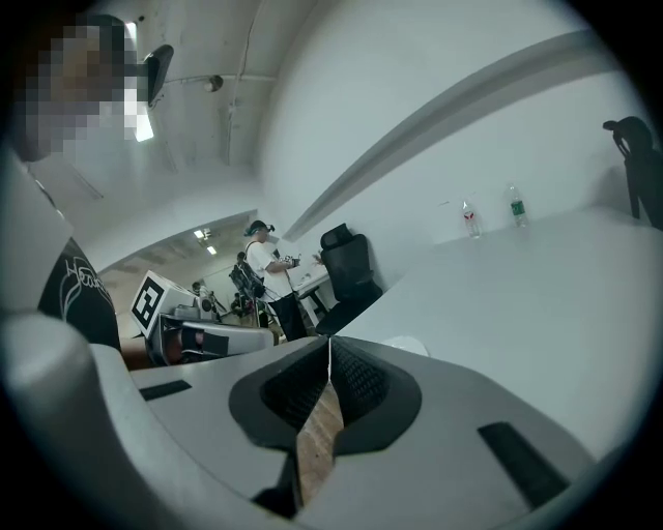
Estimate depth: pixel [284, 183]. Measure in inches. 71.5
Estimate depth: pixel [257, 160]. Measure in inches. 86.6
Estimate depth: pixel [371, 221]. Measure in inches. 50.2
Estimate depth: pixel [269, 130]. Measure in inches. 63.4
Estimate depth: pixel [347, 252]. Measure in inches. 56.7
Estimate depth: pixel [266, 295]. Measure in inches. 58.5
